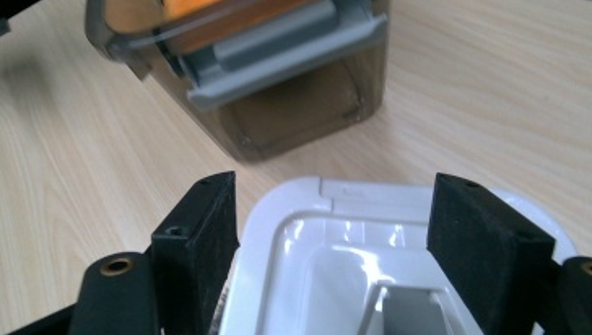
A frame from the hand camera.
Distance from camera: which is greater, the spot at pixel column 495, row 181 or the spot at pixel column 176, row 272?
the spot at pixel column 495, row 181
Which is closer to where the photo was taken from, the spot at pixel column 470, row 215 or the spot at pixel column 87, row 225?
the spot at pixel column 470, row 215
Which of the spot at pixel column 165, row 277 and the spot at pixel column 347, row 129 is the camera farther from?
the spot at pixel column 347, row 129
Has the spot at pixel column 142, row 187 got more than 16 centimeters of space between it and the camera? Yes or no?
yes
